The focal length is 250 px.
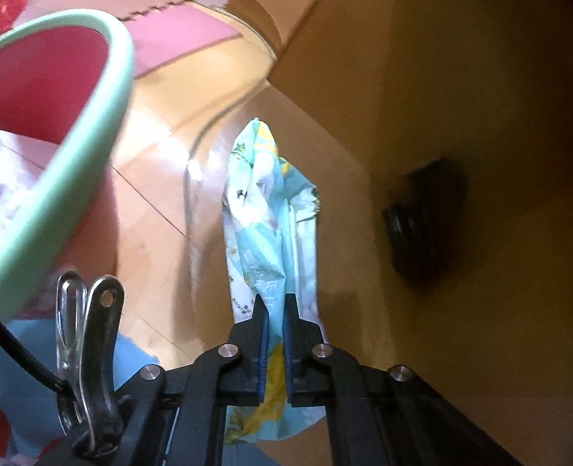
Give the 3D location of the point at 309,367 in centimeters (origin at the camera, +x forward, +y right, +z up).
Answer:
(7.7, 0.8, -4.5)

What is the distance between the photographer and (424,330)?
0.320m

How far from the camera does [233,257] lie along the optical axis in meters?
0.124

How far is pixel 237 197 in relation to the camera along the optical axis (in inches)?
4.98

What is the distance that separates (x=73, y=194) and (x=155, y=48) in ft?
1.853

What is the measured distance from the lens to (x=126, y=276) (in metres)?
0.288

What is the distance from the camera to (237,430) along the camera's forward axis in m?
0.105

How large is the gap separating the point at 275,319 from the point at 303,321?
0.016 metres

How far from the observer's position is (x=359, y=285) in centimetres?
31.7

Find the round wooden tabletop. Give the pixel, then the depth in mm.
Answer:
(212, 191), 249 mm

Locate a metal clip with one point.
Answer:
[89,330]

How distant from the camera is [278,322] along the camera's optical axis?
0.111 metres

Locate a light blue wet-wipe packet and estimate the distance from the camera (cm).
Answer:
[265, 215], 12.4 cm

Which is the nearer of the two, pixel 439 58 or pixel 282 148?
pixel 439 58

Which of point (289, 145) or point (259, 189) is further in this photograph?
point (289, 145)

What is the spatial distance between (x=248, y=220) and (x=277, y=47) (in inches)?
27.50

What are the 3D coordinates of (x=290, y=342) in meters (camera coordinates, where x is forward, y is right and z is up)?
(0.087, 0.002, -0.040)

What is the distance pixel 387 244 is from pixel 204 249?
0.269 m

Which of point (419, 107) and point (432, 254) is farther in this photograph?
point (432, 254)

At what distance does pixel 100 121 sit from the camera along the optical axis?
0.079 m
